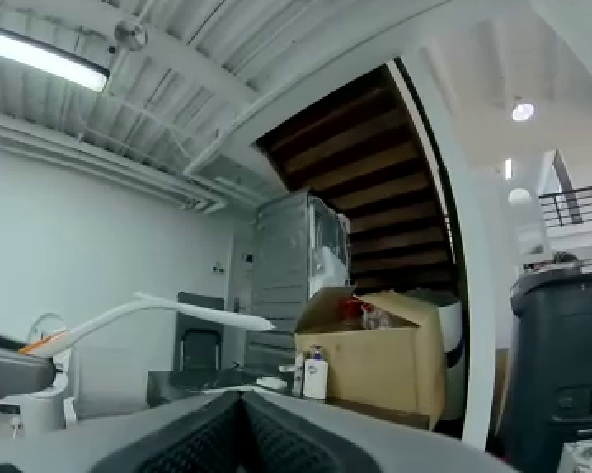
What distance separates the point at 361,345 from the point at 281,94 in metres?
1.652

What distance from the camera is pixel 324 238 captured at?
1.635 m

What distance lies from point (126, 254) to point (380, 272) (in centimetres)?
281.2

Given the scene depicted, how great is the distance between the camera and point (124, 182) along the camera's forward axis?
7.606 feet

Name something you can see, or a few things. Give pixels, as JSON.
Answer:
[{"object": "squeegee", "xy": [150, 302]}]

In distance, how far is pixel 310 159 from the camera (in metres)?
2.261

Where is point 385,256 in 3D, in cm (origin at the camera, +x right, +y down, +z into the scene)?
(96.9, 20.0, 271.5)

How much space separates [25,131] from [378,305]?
299.9 cm

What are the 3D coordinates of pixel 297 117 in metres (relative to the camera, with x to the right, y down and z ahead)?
(0.040, -1.039, 2.141)

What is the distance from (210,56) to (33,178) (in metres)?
2.086

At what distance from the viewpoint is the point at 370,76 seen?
173.8 centimetres

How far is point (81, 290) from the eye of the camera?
1.809 meters

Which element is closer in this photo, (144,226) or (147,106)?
(147,106)

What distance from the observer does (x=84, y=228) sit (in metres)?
1.986

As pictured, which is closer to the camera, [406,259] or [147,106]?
[147,106]

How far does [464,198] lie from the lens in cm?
98.7

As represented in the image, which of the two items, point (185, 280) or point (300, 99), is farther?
point (185, 280)

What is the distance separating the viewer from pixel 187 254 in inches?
113.36
